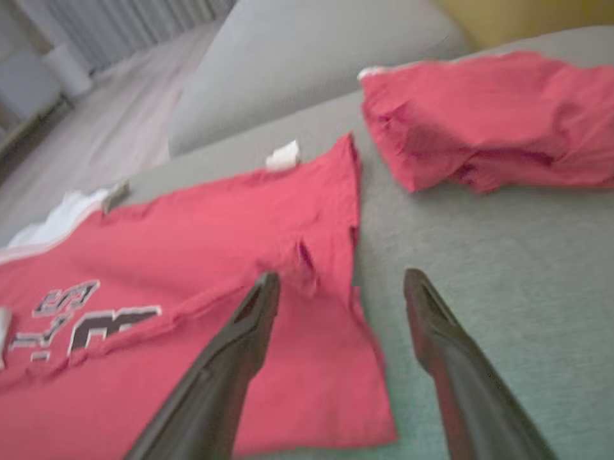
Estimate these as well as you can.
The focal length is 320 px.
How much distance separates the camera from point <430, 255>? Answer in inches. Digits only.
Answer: 7.0
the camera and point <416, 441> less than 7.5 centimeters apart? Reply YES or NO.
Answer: NO.
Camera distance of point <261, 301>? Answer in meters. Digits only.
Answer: 0.093
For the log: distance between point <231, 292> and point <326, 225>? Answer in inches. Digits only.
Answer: 2.9
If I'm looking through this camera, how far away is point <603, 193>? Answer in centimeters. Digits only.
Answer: 16.5
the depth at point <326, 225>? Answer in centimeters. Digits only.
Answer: 21.1
